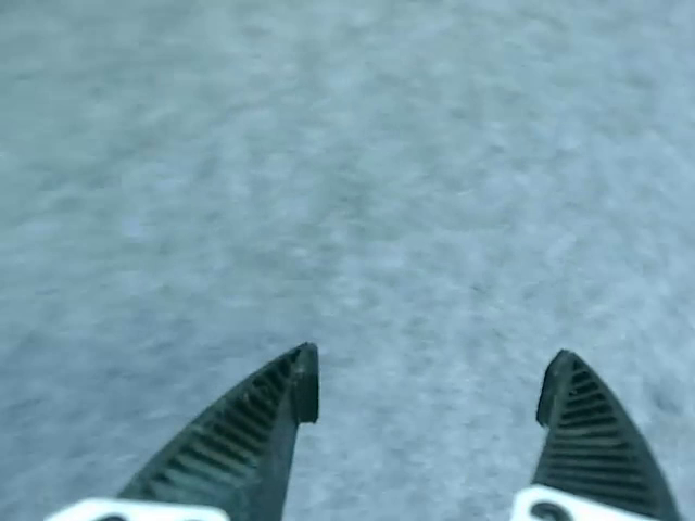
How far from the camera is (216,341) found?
17.4 cm

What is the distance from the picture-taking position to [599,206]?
20.1 cm

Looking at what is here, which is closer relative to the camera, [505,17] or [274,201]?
[274,201]

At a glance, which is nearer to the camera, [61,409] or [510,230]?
[61,409]

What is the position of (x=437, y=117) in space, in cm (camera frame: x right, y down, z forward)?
(3.1, -5.7, 19.6)

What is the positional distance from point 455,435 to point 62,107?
0.186 meters

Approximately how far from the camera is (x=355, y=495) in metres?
0.173

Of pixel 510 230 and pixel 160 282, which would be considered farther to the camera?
pixel 510 230

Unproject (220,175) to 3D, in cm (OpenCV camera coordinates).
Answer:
(-5.2, -3.2, 18.2)

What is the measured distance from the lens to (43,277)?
0.168 m

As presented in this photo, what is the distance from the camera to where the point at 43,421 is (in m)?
0.162

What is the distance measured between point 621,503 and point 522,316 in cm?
11.8

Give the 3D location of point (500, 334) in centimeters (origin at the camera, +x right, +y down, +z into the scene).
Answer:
(5.4, 2.8, 18.8)

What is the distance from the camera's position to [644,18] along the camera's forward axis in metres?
0.216

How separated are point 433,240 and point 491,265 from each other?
25 millimetres

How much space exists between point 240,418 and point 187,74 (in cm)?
14.0

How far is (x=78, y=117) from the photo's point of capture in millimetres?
177

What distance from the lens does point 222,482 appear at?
3.21 inches

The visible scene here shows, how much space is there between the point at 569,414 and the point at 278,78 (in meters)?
0.155

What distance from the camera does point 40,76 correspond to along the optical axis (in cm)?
17.7

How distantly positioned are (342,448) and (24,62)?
181mm
